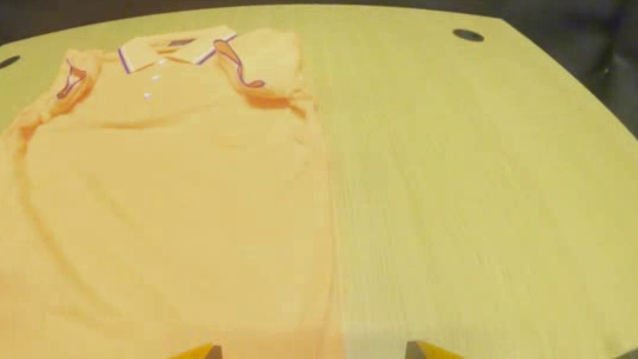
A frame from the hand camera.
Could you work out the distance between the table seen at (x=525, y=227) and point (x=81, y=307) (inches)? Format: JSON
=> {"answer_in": 12.7}
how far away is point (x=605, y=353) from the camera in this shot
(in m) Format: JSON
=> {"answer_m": 0.175}
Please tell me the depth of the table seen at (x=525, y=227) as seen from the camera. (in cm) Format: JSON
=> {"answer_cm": 25.8}
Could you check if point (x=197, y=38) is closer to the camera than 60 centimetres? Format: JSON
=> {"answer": true}
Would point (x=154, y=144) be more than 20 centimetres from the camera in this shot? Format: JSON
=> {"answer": true}
